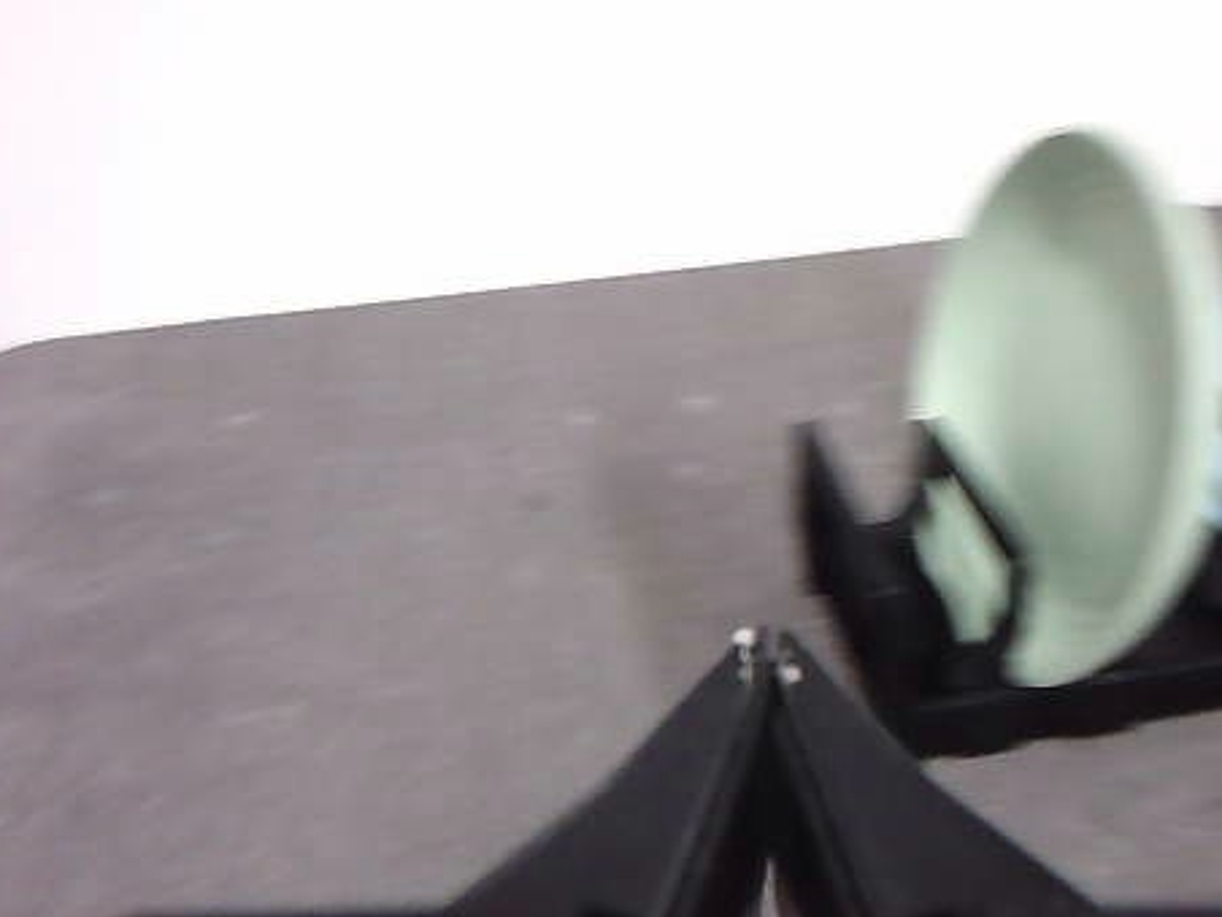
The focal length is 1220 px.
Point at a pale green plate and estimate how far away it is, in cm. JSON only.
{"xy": [1074, 342], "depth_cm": 45.9}
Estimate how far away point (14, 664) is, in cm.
48.5
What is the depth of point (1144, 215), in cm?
39.9
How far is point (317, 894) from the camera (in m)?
0.384
